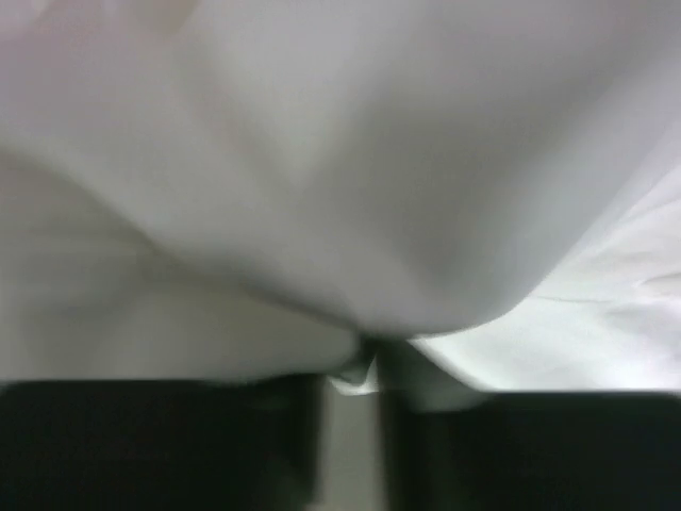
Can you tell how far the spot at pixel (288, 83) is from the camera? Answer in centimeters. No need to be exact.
~13 cm
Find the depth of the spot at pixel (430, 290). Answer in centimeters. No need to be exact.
~16 cm
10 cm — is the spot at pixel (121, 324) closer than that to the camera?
no
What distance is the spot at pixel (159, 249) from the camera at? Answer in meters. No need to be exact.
~0.14 m
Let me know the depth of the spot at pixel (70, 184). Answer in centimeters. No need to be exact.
~13 cm
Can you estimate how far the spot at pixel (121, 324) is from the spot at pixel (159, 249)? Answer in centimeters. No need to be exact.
~3 cm
